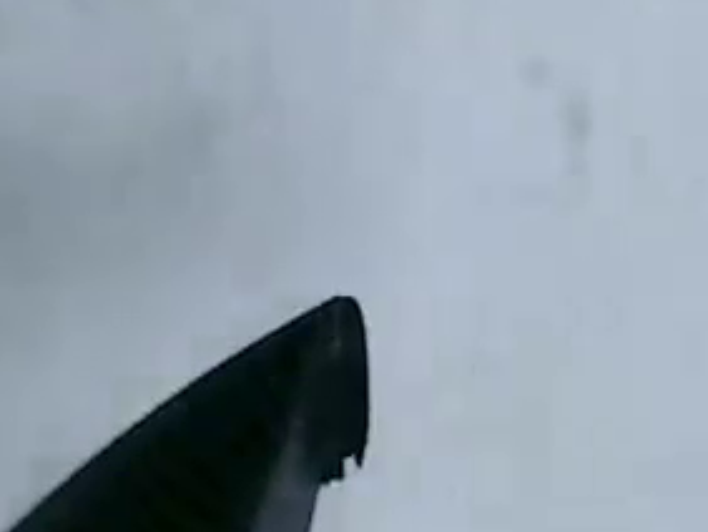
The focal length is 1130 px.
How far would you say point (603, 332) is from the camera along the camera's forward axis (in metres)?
0.203

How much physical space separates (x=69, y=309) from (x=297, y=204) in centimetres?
4.0

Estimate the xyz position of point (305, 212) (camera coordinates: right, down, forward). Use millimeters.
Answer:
(-8, -9, 191)

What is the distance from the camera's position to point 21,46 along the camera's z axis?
0.603 ft

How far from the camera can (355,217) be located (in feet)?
0.633

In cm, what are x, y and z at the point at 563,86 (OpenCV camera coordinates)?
(3.9, -3.3, 20.6)

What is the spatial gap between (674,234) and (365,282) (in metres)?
0.061

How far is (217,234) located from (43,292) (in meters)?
0.028

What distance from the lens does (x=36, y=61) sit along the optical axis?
0.603 feet

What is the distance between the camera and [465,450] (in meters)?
0.193

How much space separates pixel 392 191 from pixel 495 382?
0.038 m

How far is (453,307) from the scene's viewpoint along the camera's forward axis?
19.5 cm

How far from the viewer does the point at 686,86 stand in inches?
8.35

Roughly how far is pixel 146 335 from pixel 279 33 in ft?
0.182

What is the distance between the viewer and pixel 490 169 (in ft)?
0.656

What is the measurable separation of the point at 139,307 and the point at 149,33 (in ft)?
0.148

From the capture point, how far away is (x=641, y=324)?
205 millimetres

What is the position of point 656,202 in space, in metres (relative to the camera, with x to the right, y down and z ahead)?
(0.057, -0.012, 0.208)
